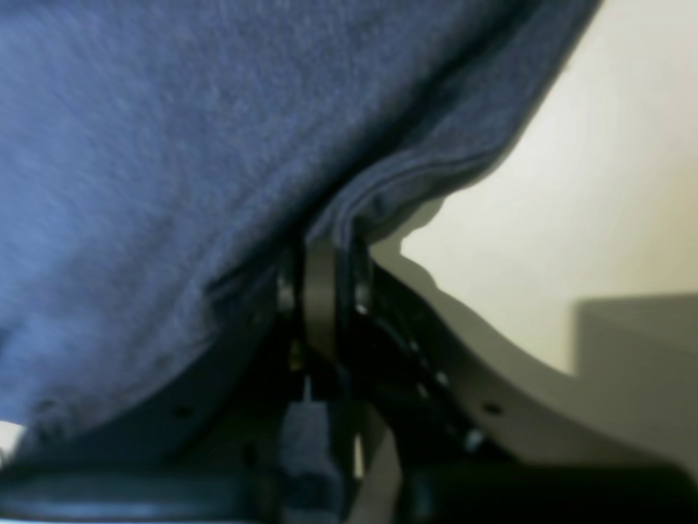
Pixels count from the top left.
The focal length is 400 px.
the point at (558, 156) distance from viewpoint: 4.1 in
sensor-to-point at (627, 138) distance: 3.9 in
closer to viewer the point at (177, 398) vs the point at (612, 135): The point at (177, 398)
